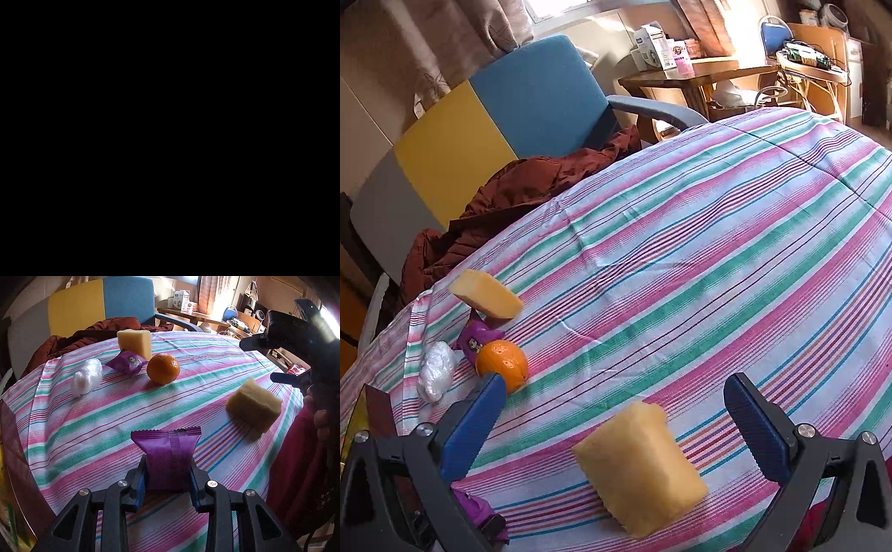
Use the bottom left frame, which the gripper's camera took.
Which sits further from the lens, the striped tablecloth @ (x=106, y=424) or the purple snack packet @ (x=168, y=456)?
striped tablecloth

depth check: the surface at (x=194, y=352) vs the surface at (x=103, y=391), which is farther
surface at (x=194, y=352)

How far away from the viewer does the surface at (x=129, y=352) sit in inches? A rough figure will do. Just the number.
8

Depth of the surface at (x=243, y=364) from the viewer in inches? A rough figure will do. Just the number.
13

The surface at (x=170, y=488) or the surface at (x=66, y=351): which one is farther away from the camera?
surface at (x=66, y=351)

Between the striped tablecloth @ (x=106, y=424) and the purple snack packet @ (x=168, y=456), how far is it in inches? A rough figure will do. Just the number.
4

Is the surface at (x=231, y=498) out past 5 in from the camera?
no

